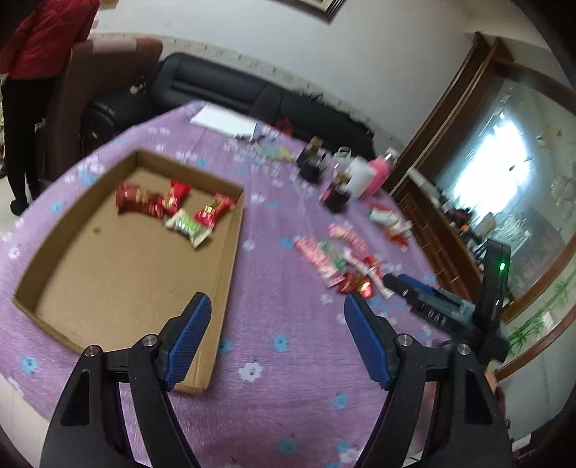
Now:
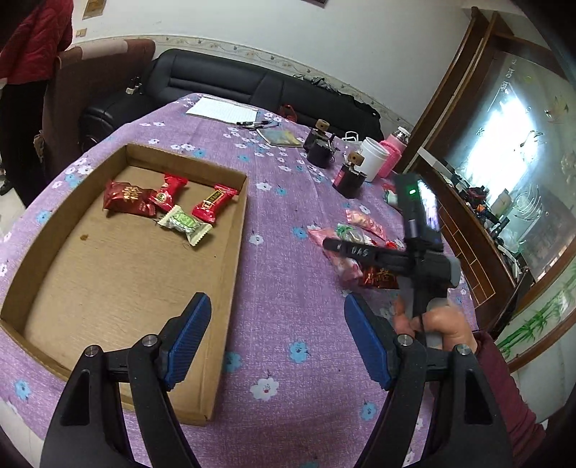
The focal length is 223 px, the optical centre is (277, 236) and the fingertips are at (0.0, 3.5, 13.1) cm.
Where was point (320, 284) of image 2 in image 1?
[302, 288]
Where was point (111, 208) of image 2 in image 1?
[122, 207]
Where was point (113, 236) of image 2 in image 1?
[123, 232]
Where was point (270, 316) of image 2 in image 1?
[258, 311]
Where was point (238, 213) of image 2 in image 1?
[234, 221]
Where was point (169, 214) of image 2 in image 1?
[175, 217]
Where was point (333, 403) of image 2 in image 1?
[309, 390]
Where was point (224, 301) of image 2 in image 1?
[220, 295]
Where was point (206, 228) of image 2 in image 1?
[206, 232]
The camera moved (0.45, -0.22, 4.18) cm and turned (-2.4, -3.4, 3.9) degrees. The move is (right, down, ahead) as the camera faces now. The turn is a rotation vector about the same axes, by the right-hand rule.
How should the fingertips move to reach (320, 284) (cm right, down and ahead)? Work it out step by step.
In image 1: (302, 288)
Lens distortion: small
Corrected for the turn = (302, 288) rotated by (2.4, 3.4, -3.9) degrees = (318, 276)
Disparity in y = 276 - 284 = -8 px, too small to triangulate
Depth ~ 26.9 cm
Right of the camera ~ 5.4 cm
Down from the camera ~ 6.0 cm
From the fingertips = (right, down, depth) - fingertips = (5.4, 6.0, 26.9) - (0.0, 3.5, 13.1) = (5.4, 2.5, 13.8) cm
Would closing now pinch that exact spot? no
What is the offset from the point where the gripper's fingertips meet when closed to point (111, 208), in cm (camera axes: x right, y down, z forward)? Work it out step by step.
In image 1: (122, 207)
Lens distortion: too large to triangulate
Depth ~ 20.6 cm
Right of the camera ~ -19.4 cm
Down from the camera ~ -3.2 cm
From the fingertips = (right, down, depth) - fingertips = (-19.4, -3.2, 20.6) - (0.0, 3.5, 13.1) = (-19.4, -6.7, 7.5) cm
Would closing now pinch that exact spot? no
